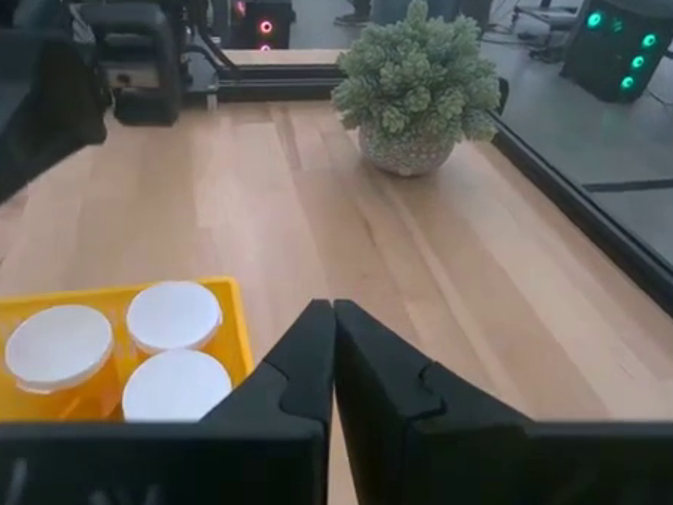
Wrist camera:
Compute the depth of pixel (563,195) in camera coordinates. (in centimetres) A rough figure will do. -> approximately 46 cm
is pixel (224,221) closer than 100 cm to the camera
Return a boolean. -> true
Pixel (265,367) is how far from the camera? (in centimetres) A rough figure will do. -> approximately 7 cm
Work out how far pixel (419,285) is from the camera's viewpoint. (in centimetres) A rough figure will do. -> approximately 36 cm
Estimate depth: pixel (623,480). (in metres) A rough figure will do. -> approximately 0.04 m
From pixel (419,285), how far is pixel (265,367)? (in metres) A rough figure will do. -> approximately 0.30 m
